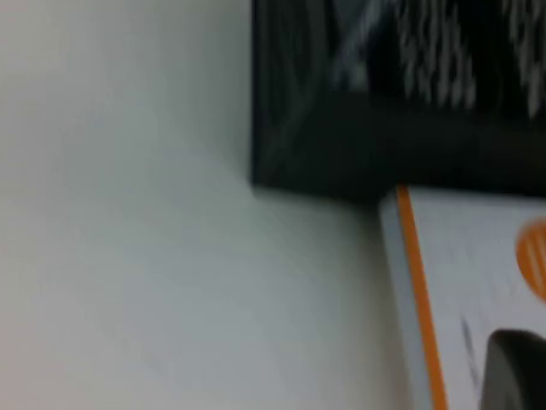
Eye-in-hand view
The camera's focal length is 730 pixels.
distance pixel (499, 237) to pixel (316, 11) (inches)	6
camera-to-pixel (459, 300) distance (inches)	14
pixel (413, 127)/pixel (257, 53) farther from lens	pixel (257, 53)
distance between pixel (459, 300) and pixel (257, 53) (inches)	8
